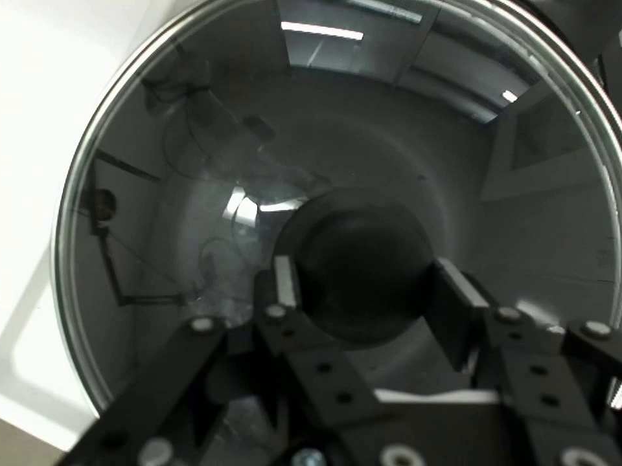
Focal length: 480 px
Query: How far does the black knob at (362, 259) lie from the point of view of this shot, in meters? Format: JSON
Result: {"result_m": 0.156}
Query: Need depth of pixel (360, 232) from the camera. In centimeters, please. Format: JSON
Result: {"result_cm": 15.6}
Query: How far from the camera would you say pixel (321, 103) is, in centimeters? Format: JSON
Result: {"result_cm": 20.8}
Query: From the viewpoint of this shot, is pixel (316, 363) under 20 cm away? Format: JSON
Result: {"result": true}
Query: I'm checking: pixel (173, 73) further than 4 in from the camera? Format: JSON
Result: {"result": true}
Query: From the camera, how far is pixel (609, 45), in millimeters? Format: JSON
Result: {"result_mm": 307}
